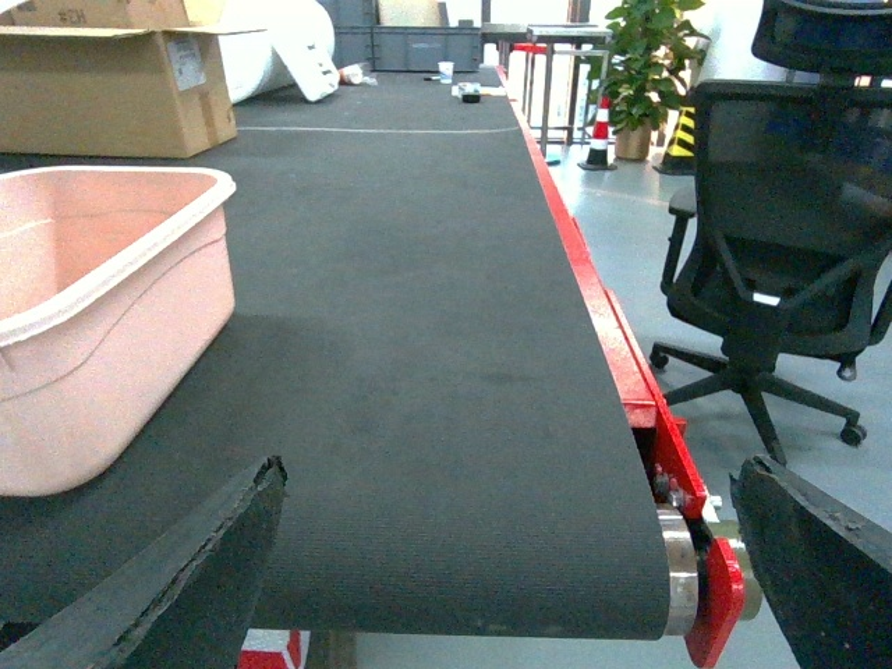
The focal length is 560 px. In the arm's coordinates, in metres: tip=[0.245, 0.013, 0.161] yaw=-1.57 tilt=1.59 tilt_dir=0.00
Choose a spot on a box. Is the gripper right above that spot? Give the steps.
Box: at (98, 350)
Where the gripper would land: below the image
Error right in the image: about -0.243 m
Error up in the image: about 0.230 m
Image right, in the arm's axes = (cos(yaw), sin(yaw)) = (cos(-1.57), sin(-1.57)) = (0.001, -1.000)
Image up, in the arm's axes = (-sin(yaw), cos(yaw)) = (1.000, 0.001)
Move = error right * image right + error up * image up = -0.243 * (0.001, -1.000) + 0.230 * (1.000, 0.001) = (0.230, 0.243) m
Goal = tip + move = (0.245, 0.013) + (0.230, 0.243) = (0.475, 0.256) m
Distance to move = sqrt(0.230^2 + 0.243^2) = 0.335 m
Lined up (within 0.02 m)? 0.335 >= 0.02, so no
